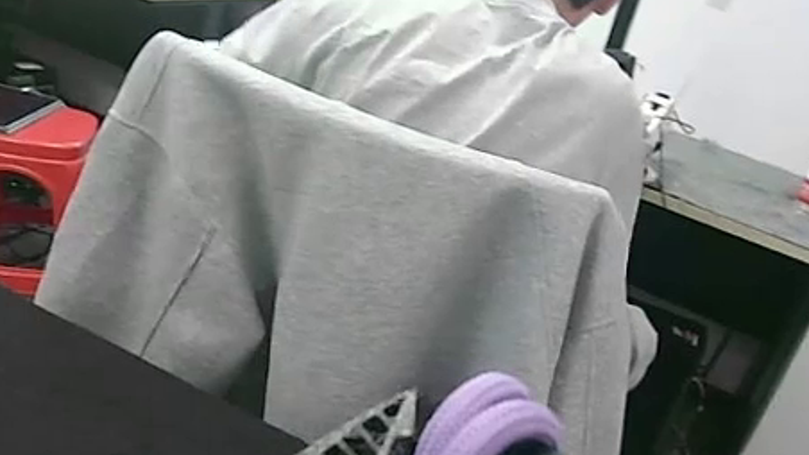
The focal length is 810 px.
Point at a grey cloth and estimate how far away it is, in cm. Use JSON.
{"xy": [251, 223], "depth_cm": 83.8}
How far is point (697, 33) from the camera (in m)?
2.06
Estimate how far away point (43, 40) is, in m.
2.67
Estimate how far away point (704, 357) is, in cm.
204.2
